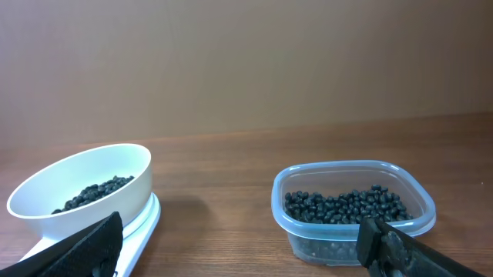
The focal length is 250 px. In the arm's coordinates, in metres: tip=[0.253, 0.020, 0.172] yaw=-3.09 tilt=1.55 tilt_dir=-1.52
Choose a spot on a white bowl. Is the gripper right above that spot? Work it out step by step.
White bowl: at (89, 168)
Where the gripper would land: below the image
Error right in the image: about -0.264 m
Error up in the image: about 0.264 m
Image right, in the arm's axes = (cos(yaw), sin(yaw)) = (cos(-3.09), sin(-3.09)) = (-0.999, -0.052)
Image up, in the arm's axes = (-sin(yaw), cos(yaw)) = (0.052, -0.999)
Move = error right * image right + error up * image up = -0.264 * (-0.999, -0.052) + 0.264 * (0.052, -0.999) = (0.277, -0.250) m
Goal = tip + move = (0.253, 0.020) + (0.277, -0.250) = (0.530, -0.230) m
Length of the move = sqrt(0.277^2 + (-0.250)^2) = 0.373 m
Lined up (within 0.02 m)? 0.373 >= 0.02, so no
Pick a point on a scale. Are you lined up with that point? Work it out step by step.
Scale: at (139, 229)
Where the gripper would land: below the image
Error right in the image: about -0.162 m
Error up in the image: about 0.177 m
Image right, in the arm's axes = (cos(yaw), sin(yaw)) = (cos(-3.09), sin(-3.09)) = (-0.999, -0.052)
Image up, in the arm's axes = (-sin(yaw), cos(yaw)) = (0.052, -0.999)
Move = error right * image right + error up * image up = -0.162 * (-0.999, -0.052) + 0.177 * (0.052, -0.999) = (0.171, -0.168) m
Goal = tip + move = (0.253, 0.020) + (0.171, -0.168) = (0.424, -0.148) m
Length of the move = sqrt(0.171^2 + (-0.168)^2) = 0.240 m
Lined up (within 0.02 m)? 0.240 >= 0.02, so no
